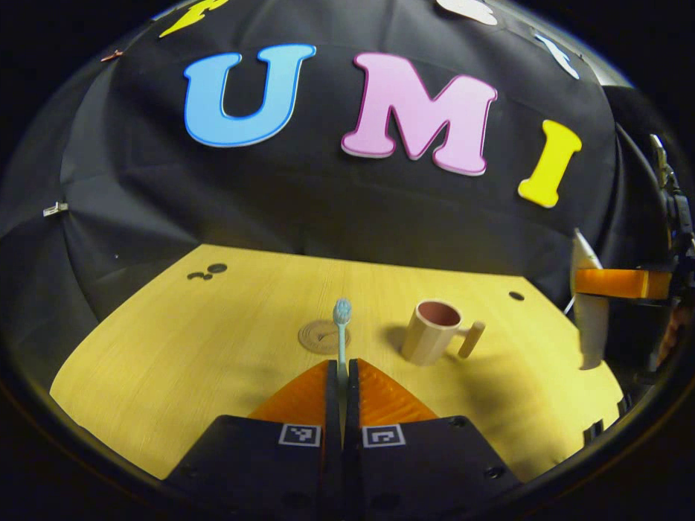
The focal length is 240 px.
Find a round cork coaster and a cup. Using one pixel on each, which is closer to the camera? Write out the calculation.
Round cork coaster: pixel (321, 332), depth: about 40.5 cm
Cup: pixel (437, 317), depth: about 36.1 cm
Comparison: 36.1 < 40.5
Closer: cup
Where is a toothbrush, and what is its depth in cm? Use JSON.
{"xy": [344, 309], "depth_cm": 15.9}
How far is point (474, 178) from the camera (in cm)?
50.7
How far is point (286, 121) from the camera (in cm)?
43.4
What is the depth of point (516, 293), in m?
0.580
